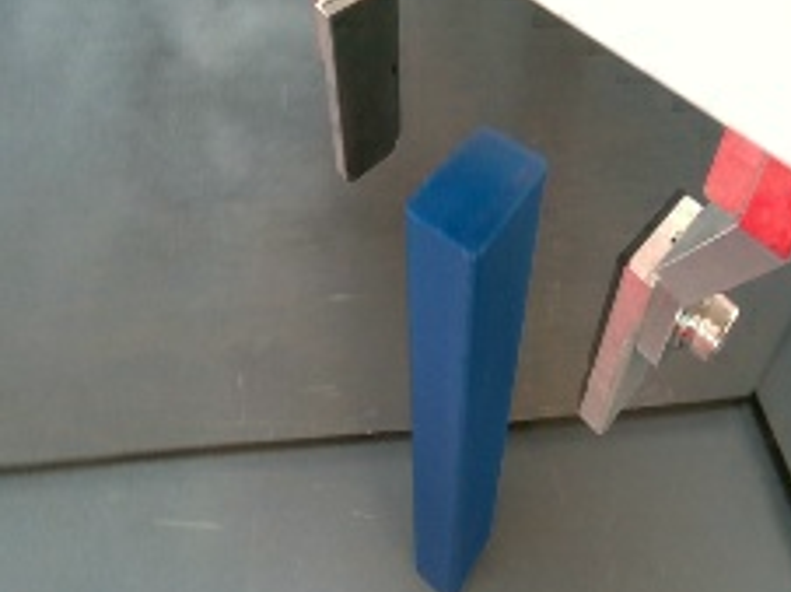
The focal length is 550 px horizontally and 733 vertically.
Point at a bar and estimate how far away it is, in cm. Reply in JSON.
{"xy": [467, 373], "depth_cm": 14.2}
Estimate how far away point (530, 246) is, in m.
0.143
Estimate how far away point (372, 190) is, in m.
0.249
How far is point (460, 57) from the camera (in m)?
0.244
